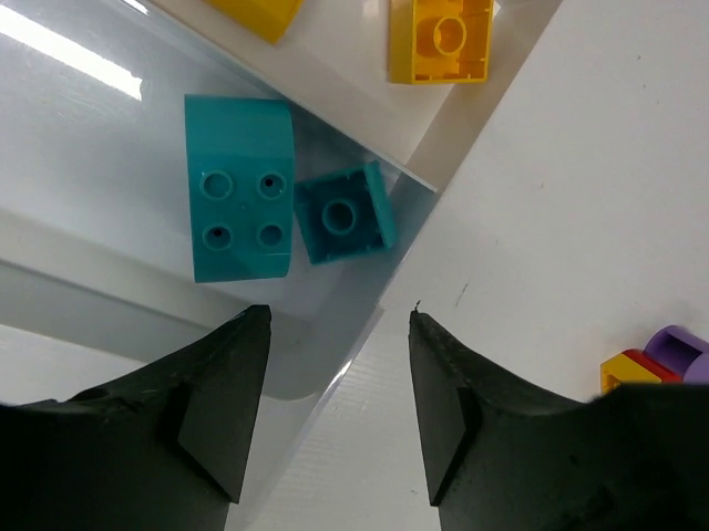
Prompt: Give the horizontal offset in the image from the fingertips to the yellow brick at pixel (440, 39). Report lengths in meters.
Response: 0.037m right.

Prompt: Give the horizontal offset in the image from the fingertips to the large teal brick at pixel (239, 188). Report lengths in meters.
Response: 0.029m left.

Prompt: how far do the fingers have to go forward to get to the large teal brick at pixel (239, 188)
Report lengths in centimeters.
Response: ~2.1cm.

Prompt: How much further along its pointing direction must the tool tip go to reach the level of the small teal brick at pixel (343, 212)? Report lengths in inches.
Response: ~1.6in.

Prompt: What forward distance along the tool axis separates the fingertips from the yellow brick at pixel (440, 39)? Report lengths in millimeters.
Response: ~84mm.

